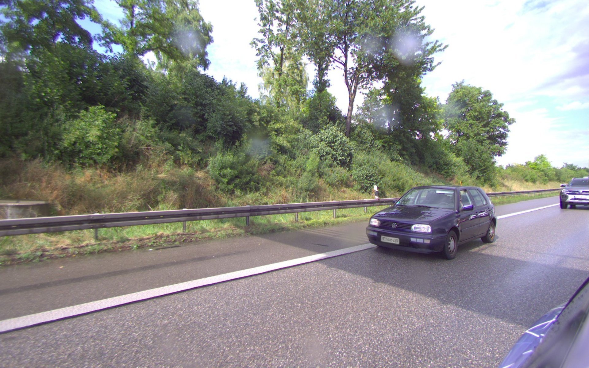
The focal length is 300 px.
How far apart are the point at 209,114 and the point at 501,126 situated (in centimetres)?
3525

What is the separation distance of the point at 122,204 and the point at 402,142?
74.1 ft

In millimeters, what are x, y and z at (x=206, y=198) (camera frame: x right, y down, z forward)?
(-3181, 639, 11487)

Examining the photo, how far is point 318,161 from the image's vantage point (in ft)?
57.0

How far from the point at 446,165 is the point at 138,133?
1029 inches

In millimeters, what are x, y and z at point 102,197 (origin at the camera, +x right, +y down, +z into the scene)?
(-5783, 517, 9354)

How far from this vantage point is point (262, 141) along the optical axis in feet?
51.7

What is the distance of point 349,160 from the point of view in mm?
20038

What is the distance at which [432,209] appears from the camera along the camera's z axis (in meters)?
6.16

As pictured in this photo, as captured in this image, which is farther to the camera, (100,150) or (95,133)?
(100,150)

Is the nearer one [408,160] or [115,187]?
[115,187]

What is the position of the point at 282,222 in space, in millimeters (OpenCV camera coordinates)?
(-258, 1335, 10057)

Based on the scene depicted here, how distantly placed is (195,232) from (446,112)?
3756cm

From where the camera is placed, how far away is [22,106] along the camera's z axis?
10014mm

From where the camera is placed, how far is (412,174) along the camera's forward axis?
23.6 meters

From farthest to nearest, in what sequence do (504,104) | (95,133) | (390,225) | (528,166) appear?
(528,166)
(504,104)
(95,133)
(390,225)

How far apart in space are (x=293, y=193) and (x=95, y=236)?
8.76 meters

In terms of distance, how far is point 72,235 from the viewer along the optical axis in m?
7.45

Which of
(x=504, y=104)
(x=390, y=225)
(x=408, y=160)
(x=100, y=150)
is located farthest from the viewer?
(x=504, y=104)

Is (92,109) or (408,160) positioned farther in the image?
(408,160)

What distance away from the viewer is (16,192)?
8.18 meters

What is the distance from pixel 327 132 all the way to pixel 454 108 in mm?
23166

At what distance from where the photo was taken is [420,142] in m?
29.8
